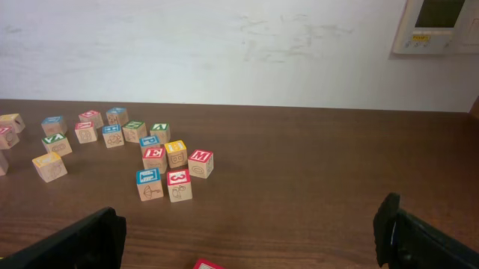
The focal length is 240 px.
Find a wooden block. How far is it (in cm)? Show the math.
Position in the image: (148, 180)
Edges: (146, 170), (152, 198)
Apparent span = √((152 − 146)² + (198 − 170)²) = 29 px
Actual span ≈ 4.0 cm
Distance from the camera = focal length × actual span / apparent span = 240 × 4.0 / 29 = 33.1 cm
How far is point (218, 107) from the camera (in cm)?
62.5
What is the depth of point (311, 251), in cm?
27.3
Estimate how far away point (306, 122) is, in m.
0.56
